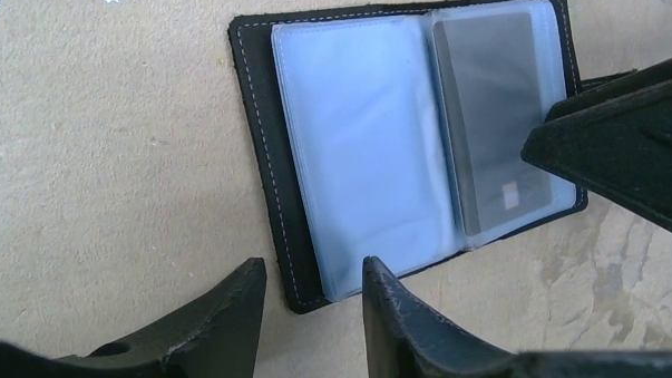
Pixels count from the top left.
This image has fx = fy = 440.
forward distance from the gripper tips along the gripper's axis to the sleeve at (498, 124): 5.8 cm
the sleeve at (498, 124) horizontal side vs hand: right
